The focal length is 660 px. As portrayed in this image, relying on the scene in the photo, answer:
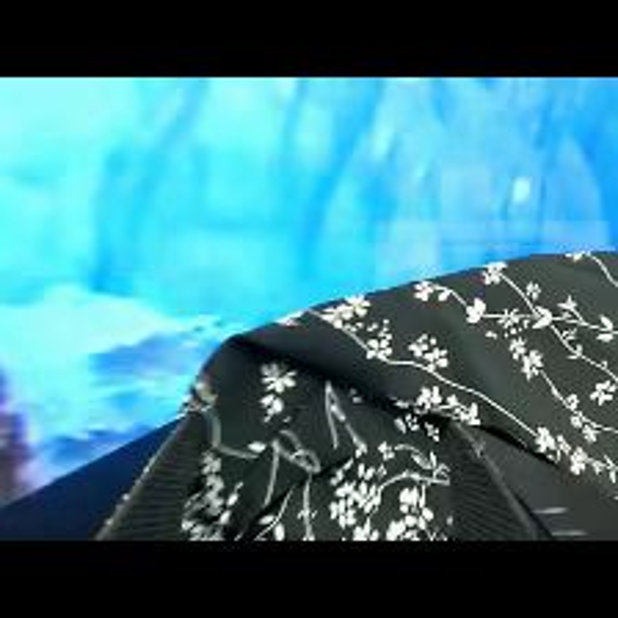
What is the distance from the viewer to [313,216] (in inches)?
8.11

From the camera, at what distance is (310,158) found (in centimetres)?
20.3

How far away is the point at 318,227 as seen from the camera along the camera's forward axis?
0.679 feet

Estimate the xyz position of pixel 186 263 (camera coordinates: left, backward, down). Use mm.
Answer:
(31, -197, -18)

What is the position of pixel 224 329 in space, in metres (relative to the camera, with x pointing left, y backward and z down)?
(0.021, -0.202, 0.002)

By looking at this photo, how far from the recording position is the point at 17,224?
18.3cm

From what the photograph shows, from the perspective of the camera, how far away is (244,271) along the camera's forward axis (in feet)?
0.662

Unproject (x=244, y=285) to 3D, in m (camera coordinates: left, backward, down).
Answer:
(0.015, -0.202, -0.011)

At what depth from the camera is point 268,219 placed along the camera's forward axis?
0.202 m

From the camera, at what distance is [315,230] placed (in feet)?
0.678

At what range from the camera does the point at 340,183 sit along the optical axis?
0.680 ft

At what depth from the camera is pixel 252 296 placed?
0.667ft
